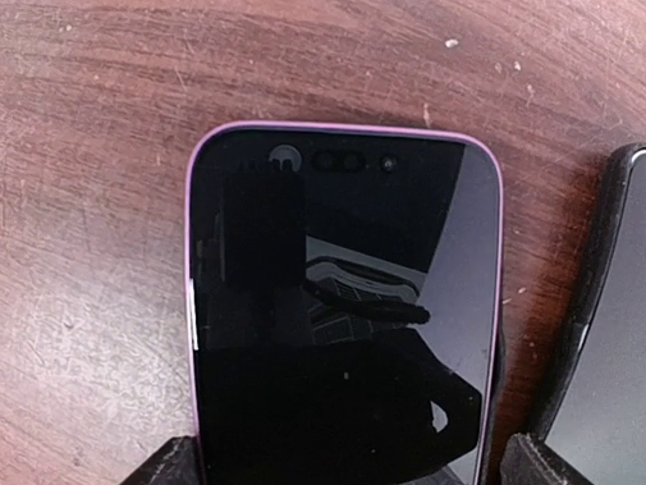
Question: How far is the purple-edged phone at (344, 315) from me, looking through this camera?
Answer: 95 millimetres

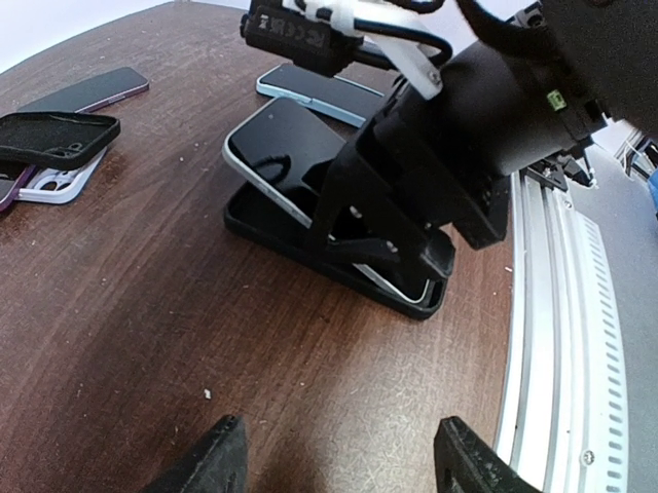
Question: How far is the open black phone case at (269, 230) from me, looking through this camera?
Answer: 214 millimetres

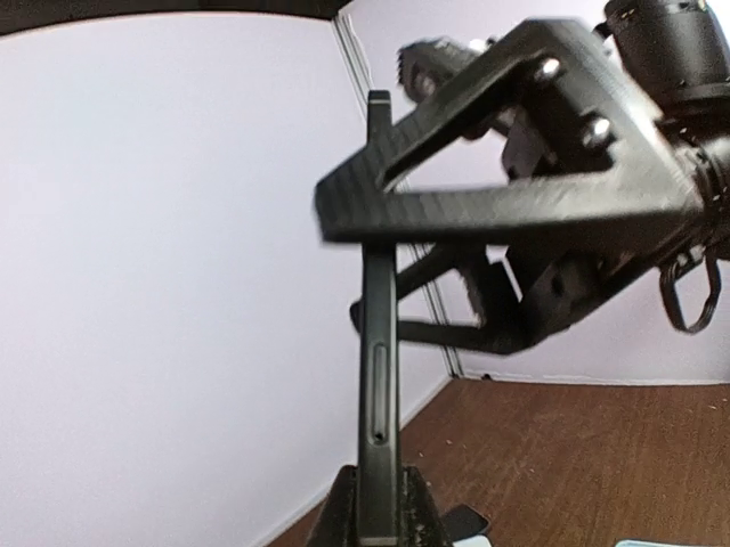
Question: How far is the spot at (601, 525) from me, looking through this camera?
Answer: 369 millimetres

